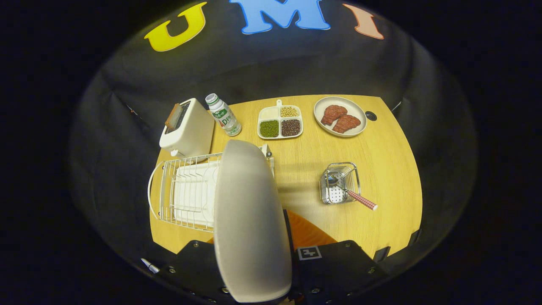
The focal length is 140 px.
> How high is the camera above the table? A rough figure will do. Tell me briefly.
It's 39 centimetres up.
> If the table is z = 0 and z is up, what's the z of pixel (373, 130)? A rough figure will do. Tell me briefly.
It's 0 centimetres up.
